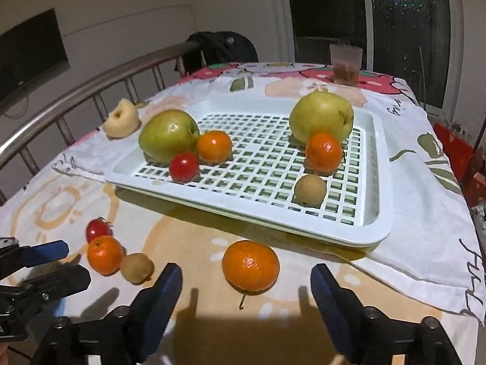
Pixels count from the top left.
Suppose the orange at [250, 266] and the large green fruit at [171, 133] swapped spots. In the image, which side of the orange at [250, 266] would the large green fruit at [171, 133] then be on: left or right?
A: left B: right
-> B
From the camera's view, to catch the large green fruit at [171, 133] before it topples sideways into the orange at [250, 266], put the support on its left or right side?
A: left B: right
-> B
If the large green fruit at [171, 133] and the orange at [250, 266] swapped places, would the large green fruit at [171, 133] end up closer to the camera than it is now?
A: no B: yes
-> B
